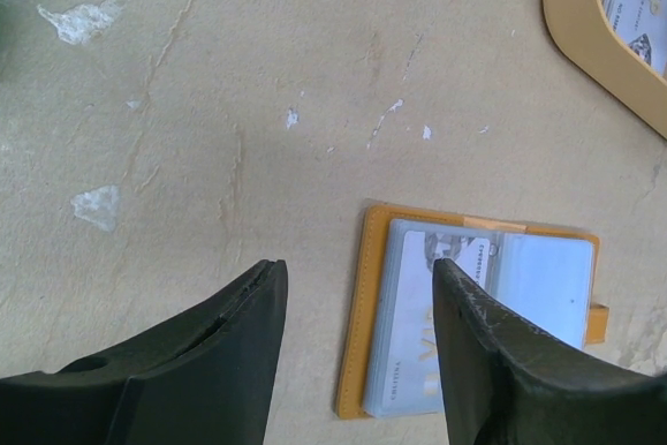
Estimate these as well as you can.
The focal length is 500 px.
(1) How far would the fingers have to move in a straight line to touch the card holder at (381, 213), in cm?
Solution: 9.2 centimetres.
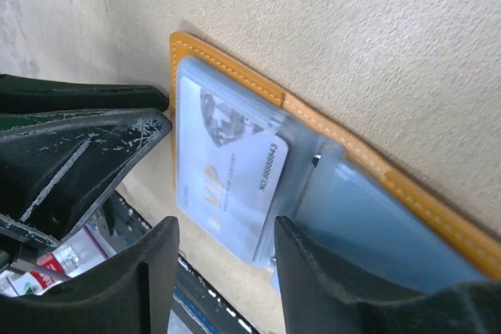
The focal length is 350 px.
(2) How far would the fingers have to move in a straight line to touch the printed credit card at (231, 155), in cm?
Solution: 2.9 centimetres.
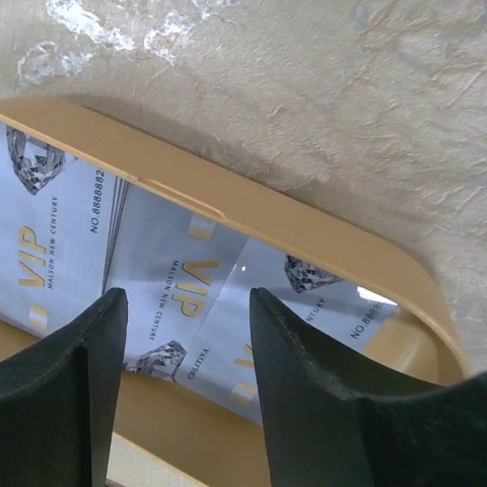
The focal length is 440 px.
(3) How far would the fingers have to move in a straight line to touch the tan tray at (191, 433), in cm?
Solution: 6.0 centimetres.
